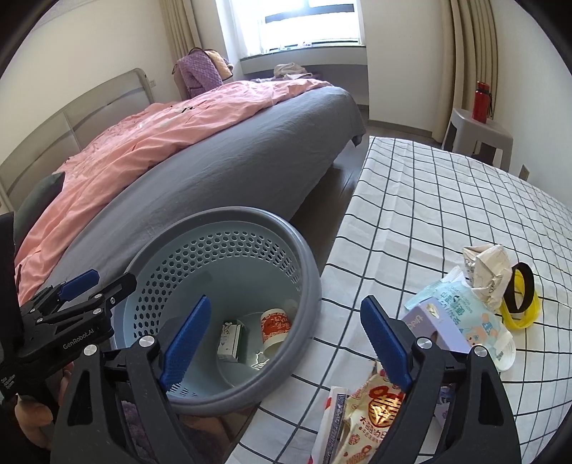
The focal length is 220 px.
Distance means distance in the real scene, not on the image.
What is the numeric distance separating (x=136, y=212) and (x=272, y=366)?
1.122ft

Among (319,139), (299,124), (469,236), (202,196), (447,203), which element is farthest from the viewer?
(319,139)

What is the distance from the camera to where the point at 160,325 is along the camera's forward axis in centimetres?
27.9

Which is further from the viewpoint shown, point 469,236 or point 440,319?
point 469,236

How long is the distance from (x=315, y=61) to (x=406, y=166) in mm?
1986

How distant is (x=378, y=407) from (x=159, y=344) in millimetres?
153

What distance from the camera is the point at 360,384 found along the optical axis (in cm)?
14.2

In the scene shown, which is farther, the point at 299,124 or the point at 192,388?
the point at 299,124

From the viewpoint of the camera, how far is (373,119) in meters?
1.650

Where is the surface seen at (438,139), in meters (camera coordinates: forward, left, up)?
(1.312, -1.195, 0.740)

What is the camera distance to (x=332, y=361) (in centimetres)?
15.9

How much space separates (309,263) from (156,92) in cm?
265.3

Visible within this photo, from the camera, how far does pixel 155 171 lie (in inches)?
16.07

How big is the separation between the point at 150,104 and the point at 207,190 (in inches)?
86.61

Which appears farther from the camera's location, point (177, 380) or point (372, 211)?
point (372, 211)

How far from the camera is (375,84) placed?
140.4 cm

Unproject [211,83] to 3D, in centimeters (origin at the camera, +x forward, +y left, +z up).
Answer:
(141.4, 60.2, 121.0)

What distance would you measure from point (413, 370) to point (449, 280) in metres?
0.167

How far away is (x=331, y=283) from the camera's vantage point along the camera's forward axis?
0.211 meters

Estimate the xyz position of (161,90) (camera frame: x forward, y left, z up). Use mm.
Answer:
(1796, 1397, 1607)

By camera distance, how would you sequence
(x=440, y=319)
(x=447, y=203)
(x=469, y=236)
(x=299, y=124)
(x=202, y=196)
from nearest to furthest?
(x=440, y=319)
(x=469, y=236)
(x=447, y=203)
(x=202, y=196)
(x=299, y=124)

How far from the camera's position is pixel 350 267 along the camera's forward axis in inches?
8.70

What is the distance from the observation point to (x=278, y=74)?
1757 millimetres
